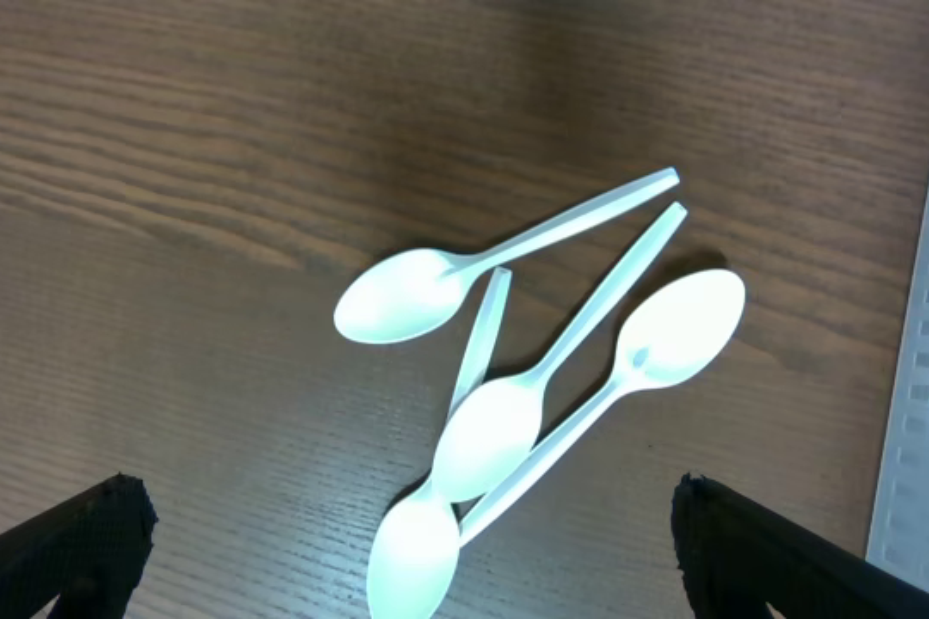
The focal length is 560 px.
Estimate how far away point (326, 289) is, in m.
0.262
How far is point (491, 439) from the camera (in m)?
0.244
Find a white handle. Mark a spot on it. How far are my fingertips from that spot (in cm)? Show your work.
Where the fingertips would meet: pixel (397, 508), depth ≈ 9.5 cm
White handle: pixel (609, 205), depth ≈ 25.3 cm
Ahead = object depth − fingertip depth = 25.3 − 9.5 = 15.8 cm
Right of the fingertips ≈ 9.5 cm
Down from the fingertips ≈ -8.2 cm
Total distance = √(ahead² + right² + down²) = √(15.8² + 9.5² + (-8.2)²) = 20.2 cm
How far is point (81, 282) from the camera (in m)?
0.272
